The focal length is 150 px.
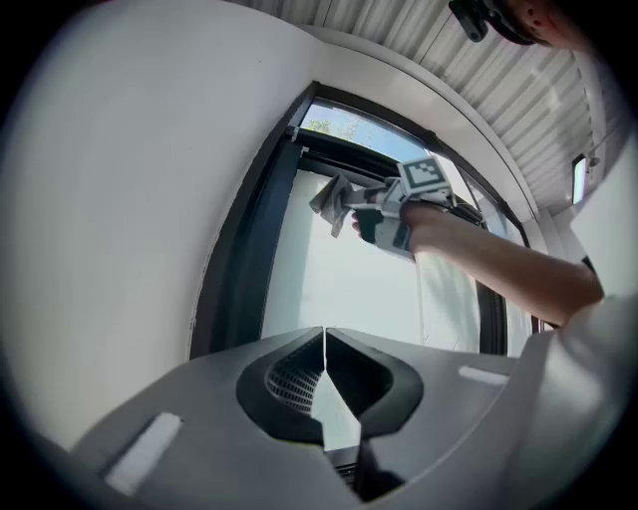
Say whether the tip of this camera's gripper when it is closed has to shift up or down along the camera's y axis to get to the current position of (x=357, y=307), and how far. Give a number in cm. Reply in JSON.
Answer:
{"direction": "down", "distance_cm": 6.7}

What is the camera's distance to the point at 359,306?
324 mm

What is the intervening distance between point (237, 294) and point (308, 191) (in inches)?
12.41

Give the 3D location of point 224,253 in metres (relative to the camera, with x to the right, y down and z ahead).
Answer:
(-0.142, 0.000, 0.202)

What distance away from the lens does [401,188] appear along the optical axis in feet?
0.634

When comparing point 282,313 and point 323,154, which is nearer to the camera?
point 282,313

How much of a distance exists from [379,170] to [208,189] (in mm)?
412

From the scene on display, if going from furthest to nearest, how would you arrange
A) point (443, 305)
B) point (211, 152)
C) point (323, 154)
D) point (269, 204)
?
point (443, 305) → point (323, 154) → point (269, 204) → point (211, 152)

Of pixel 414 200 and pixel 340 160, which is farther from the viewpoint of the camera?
pixel 340 160

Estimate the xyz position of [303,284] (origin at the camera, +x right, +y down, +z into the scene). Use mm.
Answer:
(-36, 65, 312)

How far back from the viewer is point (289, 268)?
1.035ft

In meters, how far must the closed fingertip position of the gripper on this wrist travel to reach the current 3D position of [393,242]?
0.156

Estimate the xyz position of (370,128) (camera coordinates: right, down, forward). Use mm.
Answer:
(298, -749, 724)

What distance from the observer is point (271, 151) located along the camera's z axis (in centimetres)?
29.3

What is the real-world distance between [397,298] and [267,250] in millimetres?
328

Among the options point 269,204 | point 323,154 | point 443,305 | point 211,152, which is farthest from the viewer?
point 443,305

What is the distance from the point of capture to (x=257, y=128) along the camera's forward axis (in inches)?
10.04

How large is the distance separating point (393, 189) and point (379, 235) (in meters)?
0.073

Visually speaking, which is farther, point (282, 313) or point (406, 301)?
point (406, 301)

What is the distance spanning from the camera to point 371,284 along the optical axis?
0.350 m

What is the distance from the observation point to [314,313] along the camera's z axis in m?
0.296

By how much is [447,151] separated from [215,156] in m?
1.247

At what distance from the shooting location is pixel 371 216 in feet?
0.812

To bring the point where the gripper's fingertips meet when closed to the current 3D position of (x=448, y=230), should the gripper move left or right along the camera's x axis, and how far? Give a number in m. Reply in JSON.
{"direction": "right", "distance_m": 0.170}

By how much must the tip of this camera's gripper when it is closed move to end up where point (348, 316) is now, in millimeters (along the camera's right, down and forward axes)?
(52, 83, 200)

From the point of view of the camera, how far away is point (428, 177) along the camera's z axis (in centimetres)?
17.3

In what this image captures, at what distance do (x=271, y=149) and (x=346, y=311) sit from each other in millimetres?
401
